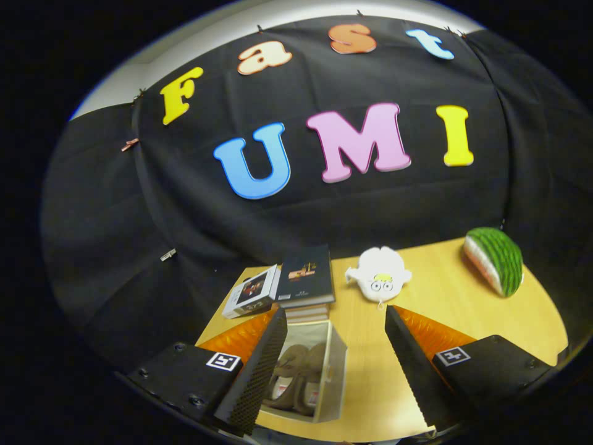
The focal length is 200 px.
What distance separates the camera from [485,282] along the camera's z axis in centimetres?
38.8

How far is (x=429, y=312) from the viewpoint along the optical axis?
41.1 centimetres

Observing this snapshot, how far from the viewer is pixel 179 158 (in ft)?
2.627

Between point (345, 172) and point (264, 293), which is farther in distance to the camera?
point (345, 172)

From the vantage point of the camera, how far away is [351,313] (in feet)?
1.734

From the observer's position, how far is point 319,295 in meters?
0.491

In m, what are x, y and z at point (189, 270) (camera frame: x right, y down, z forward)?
(-0.621, 0.294, 1.009)

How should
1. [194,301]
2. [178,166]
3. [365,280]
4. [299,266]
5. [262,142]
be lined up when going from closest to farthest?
[365,280], [299,266], [262,142], [178,166], [194,301]

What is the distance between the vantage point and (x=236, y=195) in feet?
2.786

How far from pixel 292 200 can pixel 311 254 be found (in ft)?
0.880

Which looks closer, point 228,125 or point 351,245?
point 228,125

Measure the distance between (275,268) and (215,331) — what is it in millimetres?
383

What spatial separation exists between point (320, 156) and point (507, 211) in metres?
0.997

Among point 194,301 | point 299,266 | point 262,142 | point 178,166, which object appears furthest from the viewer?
point 194,301

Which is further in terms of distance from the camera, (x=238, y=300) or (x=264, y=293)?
(x=238, y=300)

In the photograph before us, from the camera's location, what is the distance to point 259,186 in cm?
81.1

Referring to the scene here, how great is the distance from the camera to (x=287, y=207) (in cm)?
84.0

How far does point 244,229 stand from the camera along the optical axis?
2.988ft

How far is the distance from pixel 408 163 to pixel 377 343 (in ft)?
2.334

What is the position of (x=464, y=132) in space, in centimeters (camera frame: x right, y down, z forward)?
(65.1, -44.4, 53.0)

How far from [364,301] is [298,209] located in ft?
1.587

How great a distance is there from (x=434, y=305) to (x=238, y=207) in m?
0.855

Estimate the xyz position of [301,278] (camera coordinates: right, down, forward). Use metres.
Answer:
(0.011, 0.190, 0.584)
